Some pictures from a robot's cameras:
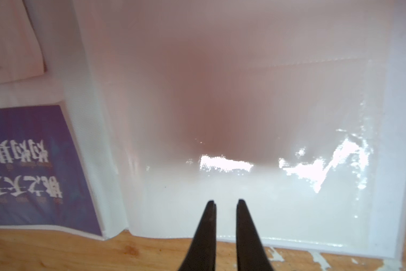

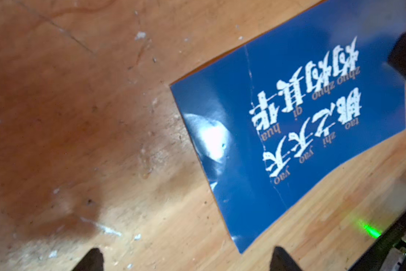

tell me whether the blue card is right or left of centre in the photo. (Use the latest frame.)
right

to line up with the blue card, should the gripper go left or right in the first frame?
left

